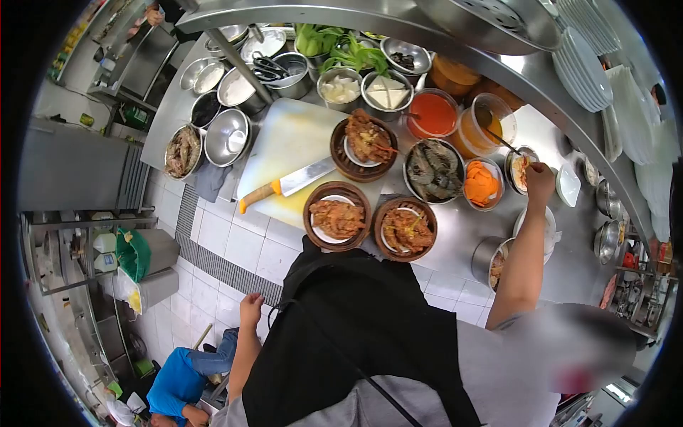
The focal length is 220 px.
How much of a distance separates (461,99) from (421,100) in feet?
0.563

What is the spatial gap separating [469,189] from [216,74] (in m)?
0.953

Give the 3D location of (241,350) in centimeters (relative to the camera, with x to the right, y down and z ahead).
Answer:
(-30.2, 38.2, 45.1)

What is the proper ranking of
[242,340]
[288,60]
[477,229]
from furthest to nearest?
[477,229], [288,60], [242,340]

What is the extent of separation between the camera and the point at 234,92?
0.580 meters

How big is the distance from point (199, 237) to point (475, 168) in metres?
1.905

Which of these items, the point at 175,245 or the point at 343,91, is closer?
the point at 343,91

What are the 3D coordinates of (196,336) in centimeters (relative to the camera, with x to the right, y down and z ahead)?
(-151.5, 122.1, 145.6)

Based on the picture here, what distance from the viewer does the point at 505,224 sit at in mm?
587

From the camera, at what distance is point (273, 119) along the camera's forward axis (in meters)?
0.577

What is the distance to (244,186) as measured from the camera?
1.959 feet

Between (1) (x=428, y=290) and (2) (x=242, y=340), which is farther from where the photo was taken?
(1) (x=428, y=290)

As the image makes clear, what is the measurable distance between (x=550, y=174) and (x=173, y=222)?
93.36 inches

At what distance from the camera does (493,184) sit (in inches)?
22.12

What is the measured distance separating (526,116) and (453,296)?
1.339 meters

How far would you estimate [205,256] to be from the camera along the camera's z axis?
1.538 m

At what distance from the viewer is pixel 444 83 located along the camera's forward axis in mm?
488

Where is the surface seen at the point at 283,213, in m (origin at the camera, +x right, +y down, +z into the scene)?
(-0.192, 0.008, 0.594)

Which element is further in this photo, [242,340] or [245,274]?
[245,274]

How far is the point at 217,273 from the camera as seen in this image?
5.003ft

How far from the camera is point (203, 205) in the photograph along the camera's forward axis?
4.822ft

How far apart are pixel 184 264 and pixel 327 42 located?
197.4 cm

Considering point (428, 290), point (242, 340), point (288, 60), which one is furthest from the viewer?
point (428, 290)
